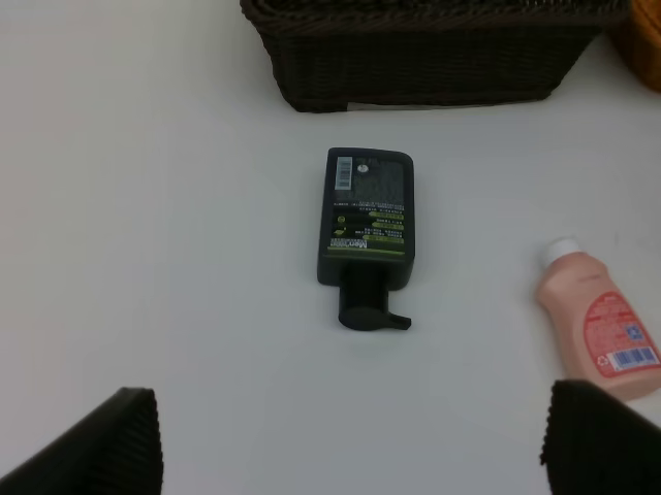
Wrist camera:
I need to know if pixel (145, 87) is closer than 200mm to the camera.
No.
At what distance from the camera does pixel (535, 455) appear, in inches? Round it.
About 15in.
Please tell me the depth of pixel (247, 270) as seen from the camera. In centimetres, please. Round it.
About 43cm.
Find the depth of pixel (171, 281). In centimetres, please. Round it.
About 42cm.
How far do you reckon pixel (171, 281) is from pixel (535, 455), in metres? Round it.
About 0.25m.
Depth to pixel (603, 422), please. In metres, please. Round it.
About 0.10m.
